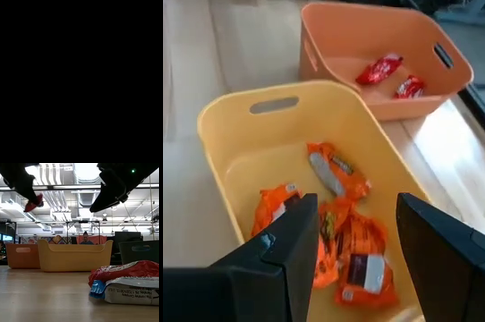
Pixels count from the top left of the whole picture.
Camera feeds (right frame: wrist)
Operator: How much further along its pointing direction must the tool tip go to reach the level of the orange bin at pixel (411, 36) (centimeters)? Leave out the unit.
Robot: 36.9
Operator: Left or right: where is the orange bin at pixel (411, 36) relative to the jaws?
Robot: right
